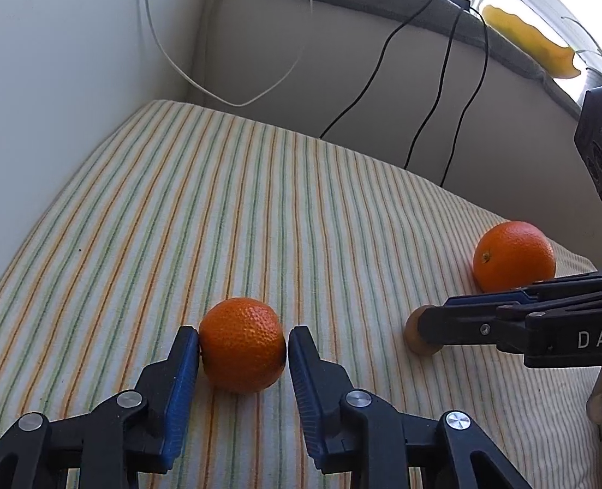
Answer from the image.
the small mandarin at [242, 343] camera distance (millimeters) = 104
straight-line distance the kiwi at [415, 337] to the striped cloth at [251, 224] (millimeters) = 109
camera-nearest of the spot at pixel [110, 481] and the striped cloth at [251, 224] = spot at pixel [110, 481]
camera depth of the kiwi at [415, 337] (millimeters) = 166
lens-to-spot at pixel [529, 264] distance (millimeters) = 193
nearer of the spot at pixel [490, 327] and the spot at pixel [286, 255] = spot at pixel [490, 327]
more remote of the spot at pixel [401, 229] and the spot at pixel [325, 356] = spot at pixel [401, 229]
